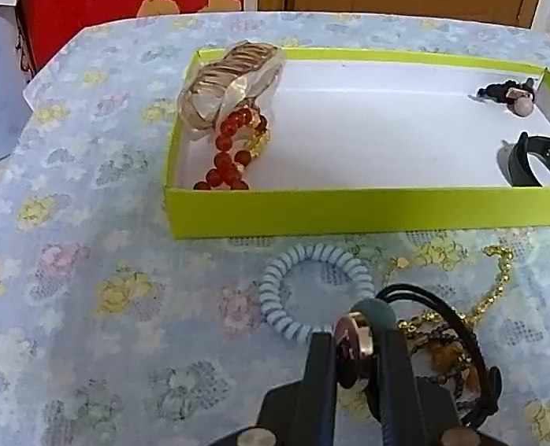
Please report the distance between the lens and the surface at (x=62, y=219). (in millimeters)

The surface at (x=62, y=219) appears at a camera distance of 261 mm.

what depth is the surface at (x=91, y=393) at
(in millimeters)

The surface at (x=91, y=393) lies at roughly 189 mm from the camera.

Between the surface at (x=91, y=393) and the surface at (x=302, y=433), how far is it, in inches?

Taking depth into account, the surface at (x=302, y=433) and the surface at (x=91, y=393) are 5.7 in apart.

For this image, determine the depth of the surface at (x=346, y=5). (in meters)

The camera is separated from the surface at (x=346, y=5) by 1.065 m.

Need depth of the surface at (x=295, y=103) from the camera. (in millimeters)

Along the camera's viewing axis, the surface at (x=295, y=103) is 339 mm out.

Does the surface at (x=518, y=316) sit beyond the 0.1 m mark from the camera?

Yes

